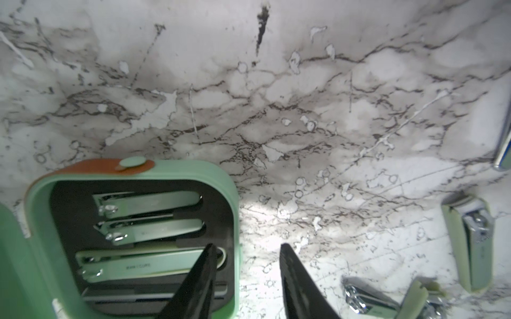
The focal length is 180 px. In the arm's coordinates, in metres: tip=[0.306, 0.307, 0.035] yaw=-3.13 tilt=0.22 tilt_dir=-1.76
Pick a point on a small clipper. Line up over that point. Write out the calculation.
Small clipper: at (123, 204)
Where the gripper would land: (249, 226)
Offset right in the image ≈ -0.066 m
Offset up in the image ≈ 0.026 m
Image right, in the arm's axes = (cos(yaw), sin(yaw)) = (cos(-3.13), sin(-3.13)) = (-1.000, -0.012)
Image up, in the arm's axes = (-sin(yaw), cos(yaw)) = (0.012, -1.000)
Move = offset right × image right + offset up × image up = -0.066 × (-1.000, -0.012) + 0.026 × (0.012, -1.000) = (0.066, -0.025) m
Goal = tip + move = (0.306, 0.307) + (0.066, -0.025) = (0.372, 0.282) m
Distance to move = √(0.066² + (-0.025)²) = 0.071 m
Lined up before the move (within 0.02 m)? 0.071 ≥ 0.02, so no
